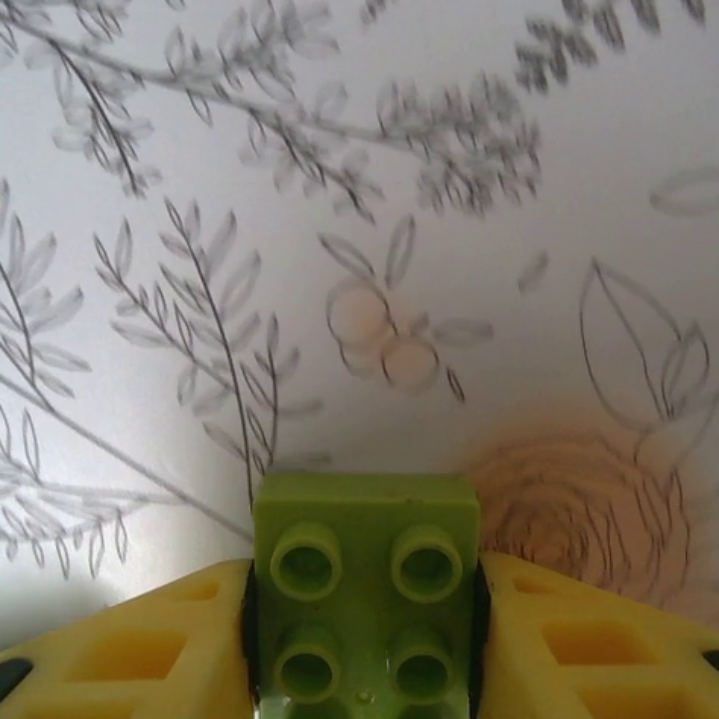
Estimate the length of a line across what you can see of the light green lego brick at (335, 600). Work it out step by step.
True size ≈ 3.1 cm
Edges: (258, 600), (470, 600)
Apparent size = 470 - 258 = 212 px
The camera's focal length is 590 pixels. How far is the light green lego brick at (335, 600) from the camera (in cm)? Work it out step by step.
Depth = focal length × true size / apparent size = 590 × 3.1 / 212 = 8.6 cm
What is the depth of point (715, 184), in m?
0.08
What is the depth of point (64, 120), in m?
0.08
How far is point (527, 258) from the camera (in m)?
0.08
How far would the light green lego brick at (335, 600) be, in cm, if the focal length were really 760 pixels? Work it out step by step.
Depth = focal length × true size / apparent size = 760 × 3.1 / 212 = 11.1 cm
